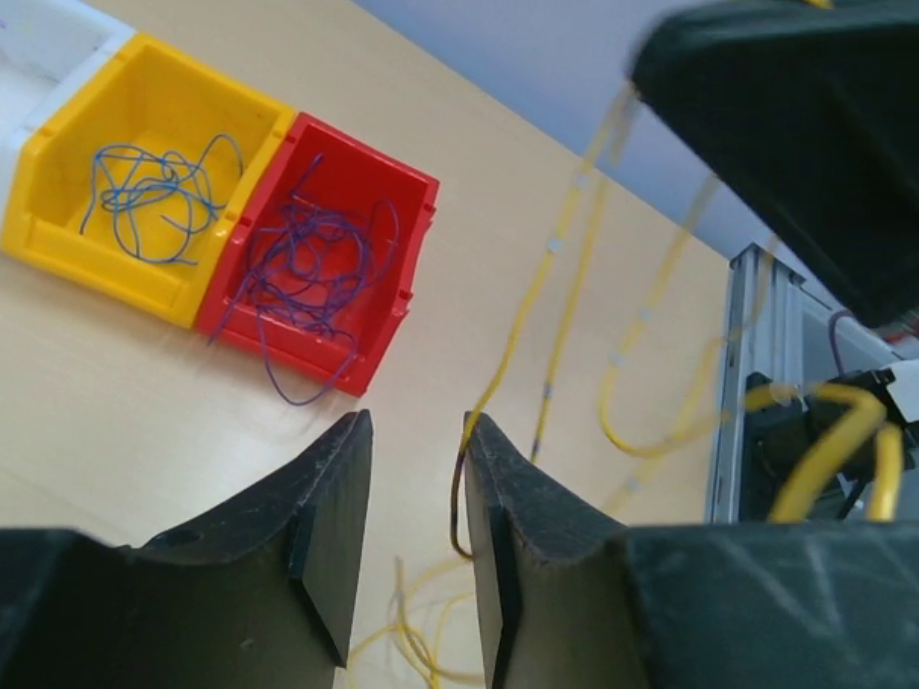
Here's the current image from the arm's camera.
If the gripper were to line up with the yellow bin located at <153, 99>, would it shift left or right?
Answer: left
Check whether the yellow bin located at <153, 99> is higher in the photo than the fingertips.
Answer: Yes.
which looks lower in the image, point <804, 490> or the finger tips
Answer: In the image, point <804, 490> appears lower than the finger tips.
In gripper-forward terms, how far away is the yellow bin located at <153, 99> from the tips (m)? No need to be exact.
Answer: 0.34 meters or so.
